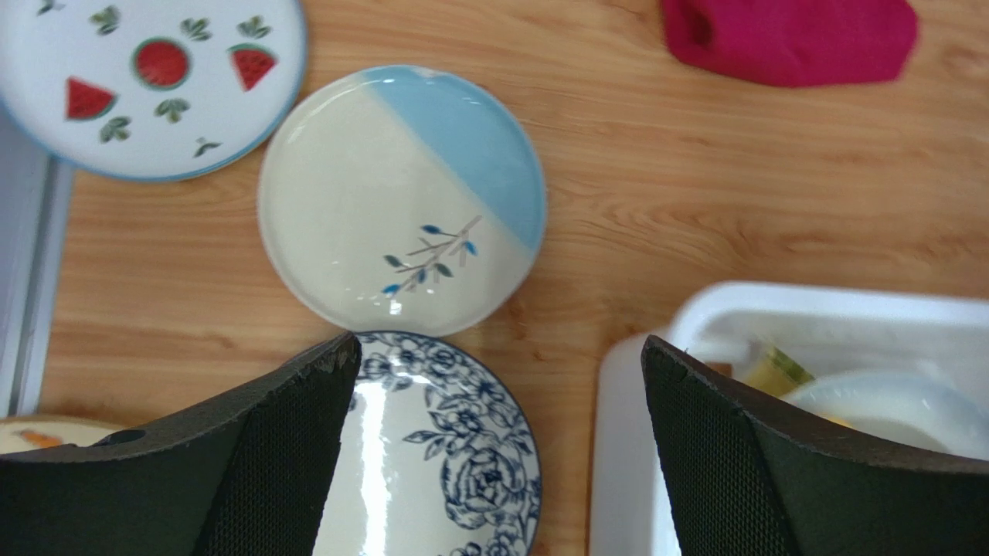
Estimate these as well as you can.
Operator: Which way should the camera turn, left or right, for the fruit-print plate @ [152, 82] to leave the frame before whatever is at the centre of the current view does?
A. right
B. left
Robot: A
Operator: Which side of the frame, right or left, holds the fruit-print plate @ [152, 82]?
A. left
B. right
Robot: A
